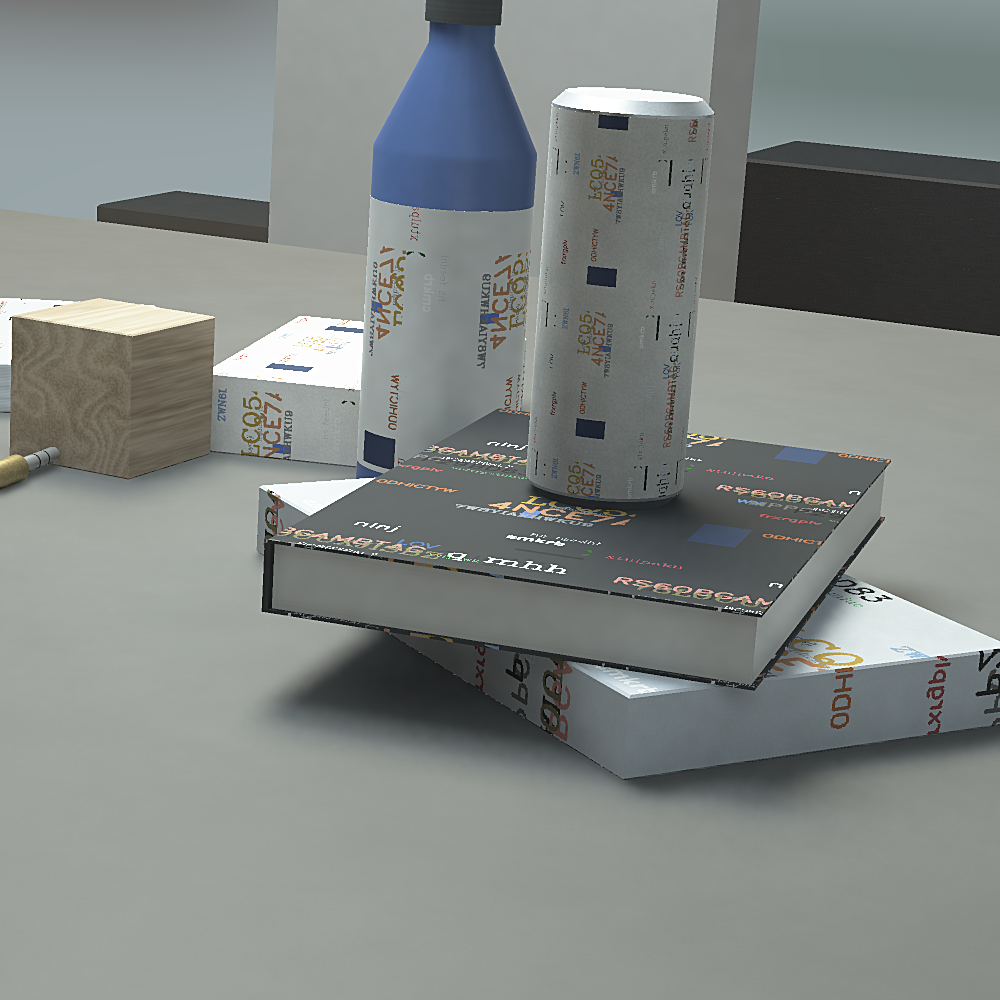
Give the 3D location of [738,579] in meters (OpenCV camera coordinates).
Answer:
(0.072, 0.024, 0.744)

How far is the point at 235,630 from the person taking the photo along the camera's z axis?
2.709 ft

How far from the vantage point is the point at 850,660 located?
75.0 centimetres

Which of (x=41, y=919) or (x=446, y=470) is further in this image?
(x=446, y=470)

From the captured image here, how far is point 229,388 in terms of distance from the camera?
3.488ft

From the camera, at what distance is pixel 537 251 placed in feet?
7.396

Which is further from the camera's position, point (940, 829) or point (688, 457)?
point (688, 457)

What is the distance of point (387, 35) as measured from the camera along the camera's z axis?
89.27 inches

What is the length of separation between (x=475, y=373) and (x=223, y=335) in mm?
389

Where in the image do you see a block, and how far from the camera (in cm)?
(112, 386), 101.0 cm

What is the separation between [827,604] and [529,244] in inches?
9.59

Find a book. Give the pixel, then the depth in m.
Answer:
(586, 568), 0.745 m

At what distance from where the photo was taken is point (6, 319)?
121.6 cm

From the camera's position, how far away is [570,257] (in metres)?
0.799

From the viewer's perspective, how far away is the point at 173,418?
103.7 cm

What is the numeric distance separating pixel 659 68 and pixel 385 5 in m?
0.269

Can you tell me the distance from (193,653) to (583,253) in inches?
7.08

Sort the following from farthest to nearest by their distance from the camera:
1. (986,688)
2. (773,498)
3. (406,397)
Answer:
(406,397) → (773,498) → (986,688)

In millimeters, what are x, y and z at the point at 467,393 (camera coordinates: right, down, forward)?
(-13, -42, 977)
